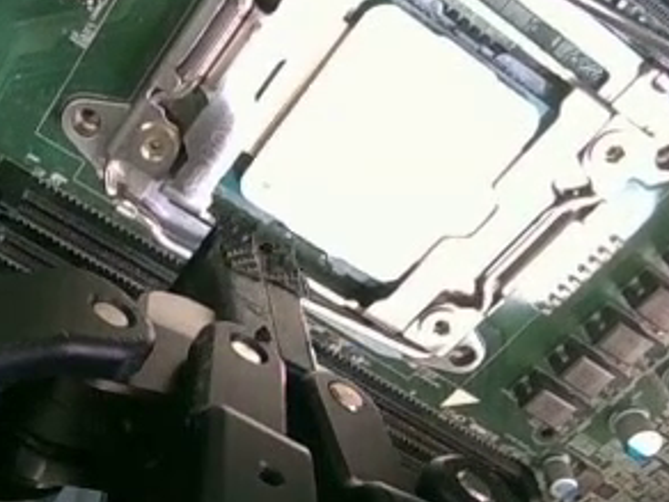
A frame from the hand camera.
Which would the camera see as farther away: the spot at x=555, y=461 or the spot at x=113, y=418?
the spot at x=555, y=461
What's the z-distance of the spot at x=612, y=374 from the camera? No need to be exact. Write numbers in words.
two hundred three millimetres
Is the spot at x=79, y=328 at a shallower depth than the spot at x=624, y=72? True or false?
true
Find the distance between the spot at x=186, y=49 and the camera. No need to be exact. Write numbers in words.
one hundred sixty millimetres
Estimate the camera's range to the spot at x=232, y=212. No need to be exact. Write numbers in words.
one hundred seventy-seven millimetres
